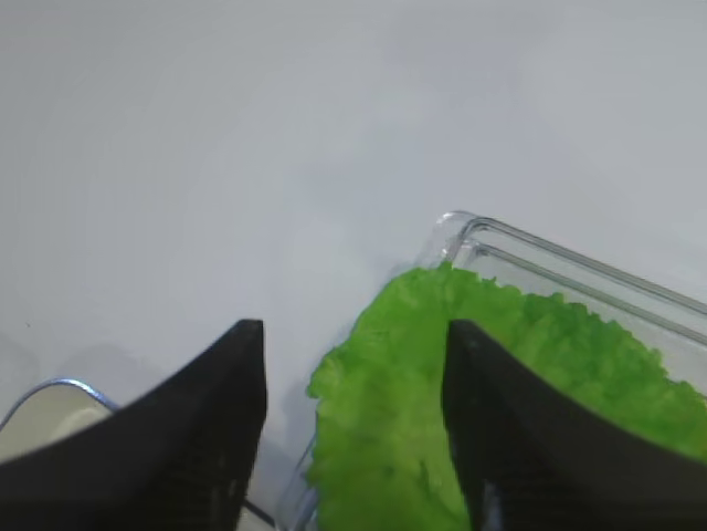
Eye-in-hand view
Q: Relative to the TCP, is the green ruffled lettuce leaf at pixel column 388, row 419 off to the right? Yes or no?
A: Yes.
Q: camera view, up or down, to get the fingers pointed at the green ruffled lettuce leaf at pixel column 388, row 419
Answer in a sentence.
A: Going by the hand-eye camera, the hand must shift toward the green ruffled lettuce leaf at pixel column 388, row 419 down.
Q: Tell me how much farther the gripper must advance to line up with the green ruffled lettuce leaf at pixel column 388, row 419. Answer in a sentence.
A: To be level with the green ruffled lettuce leaf at pixel column 388, row 419, the gripper must still advance 43mm.
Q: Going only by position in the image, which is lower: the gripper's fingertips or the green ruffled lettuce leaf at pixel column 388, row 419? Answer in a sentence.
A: The green ruffled lettuce leaf at pixel column 388, row 419 is lower in the image.
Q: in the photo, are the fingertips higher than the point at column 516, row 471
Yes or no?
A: Yes.
